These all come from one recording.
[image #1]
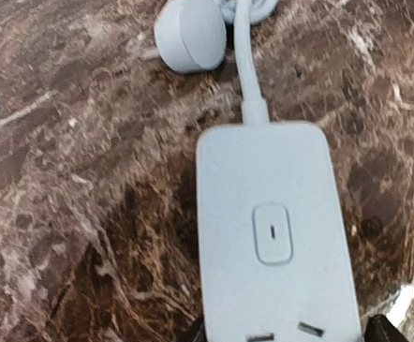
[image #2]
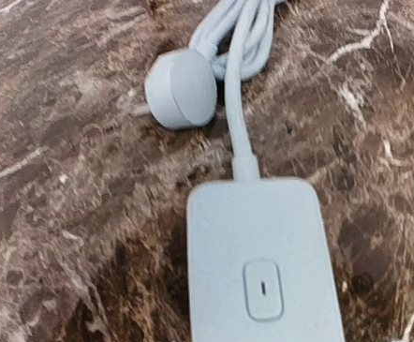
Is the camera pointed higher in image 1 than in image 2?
no
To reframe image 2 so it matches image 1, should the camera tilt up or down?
down
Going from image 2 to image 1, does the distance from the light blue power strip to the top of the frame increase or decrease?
decrease
